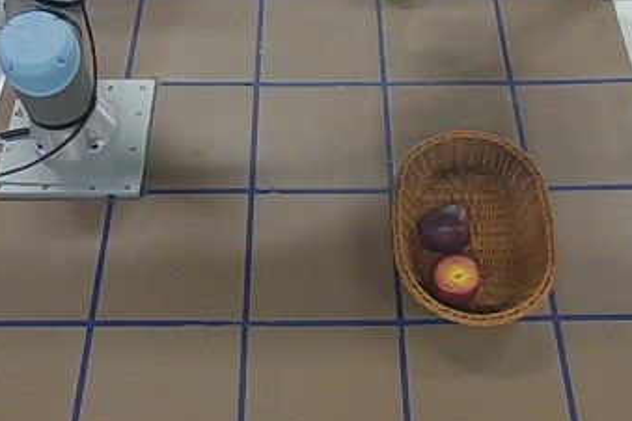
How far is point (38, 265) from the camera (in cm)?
111.2
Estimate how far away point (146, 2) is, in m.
1.404
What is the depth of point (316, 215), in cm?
115.6
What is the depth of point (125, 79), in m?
1.290
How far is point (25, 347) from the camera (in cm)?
104.4
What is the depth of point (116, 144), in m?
1.202
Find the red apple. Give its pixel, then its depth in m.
(457, 278), 1.009 m
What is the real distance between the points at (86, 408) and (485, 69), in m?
0.920
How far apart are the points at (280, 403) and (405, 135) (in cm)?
52.9
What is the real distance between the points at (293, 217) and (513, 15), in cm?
63.7
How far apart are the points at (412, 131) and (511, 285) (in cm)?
34.0
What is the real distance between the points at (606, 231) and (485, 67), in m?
0.392
